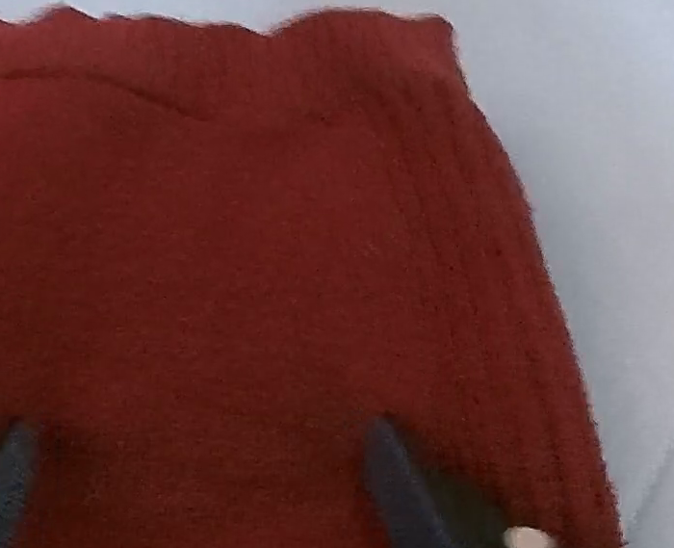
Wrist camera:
[request] Would you say the point at [124, 360] lies more than 0.3 m from where the camera is? (yes/no)
[reply] no
[request] Would you say the point at [561, 82] lies more than 0.1 m from where the camera is? (yes/no)
[reply] yes
[request] Would you say the point at [602, 217] lies more than 0.1 m from where the camera is? (yes/no)
[reply] yes
